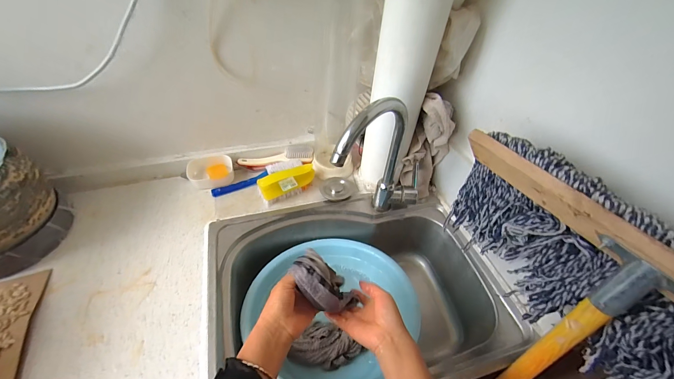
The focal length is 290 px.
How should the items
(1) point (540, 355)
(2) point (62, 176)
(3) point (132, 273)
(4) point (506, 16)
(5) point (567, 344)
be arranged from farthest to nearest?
(2) point (62, 176) → (3) point (132, 273) → (4) point (506, 16) → (1) point (540, 355) → (5) point (567, 344)

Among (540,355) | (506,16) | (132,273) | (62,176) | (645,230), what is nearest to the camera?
(645,230)

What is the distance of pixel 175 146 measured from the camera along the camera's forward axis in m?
0.70

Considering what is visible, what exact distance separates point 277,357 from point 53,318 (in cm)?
43.5

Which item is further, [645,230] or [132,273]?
[132,273]

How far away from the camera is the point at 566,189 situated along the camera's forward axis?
32.0 cm

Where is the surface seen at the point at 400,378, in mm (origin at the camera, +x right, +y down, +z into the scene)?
(83, 248, 374)

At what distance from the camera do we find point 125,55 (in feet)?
1.74

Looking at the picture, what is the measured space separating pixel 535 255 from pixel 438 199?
309 mm

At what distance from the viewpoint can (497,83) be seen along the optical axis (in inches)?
20.79

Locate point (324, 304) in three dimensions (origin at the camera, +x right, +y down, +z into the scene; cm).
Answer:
(-2.0, 18.0, 44.7)

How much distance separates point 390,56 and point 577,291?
1.462 feet

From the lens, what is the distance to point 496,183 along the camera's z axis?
46.2 centimetres

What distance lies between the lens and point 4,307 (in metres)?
0.50

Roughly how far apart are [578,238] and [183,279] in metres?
0.64

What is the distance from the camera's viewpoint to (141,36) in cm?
51.9

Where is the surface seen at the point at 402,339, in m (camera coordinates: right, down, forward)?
(0.093, 0.211, 0.403)

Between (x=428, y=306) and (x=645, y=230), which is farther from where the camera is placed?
(x=428, y=306)

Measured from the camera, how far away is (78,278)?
54.6 centimetres

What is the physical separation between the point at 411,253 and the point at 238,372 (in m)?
0.55

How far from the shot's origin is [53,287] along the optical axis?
53.2 cm

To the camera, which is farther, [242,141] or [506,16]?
[242,141]

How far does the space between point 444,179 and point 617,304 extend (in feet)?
1.40
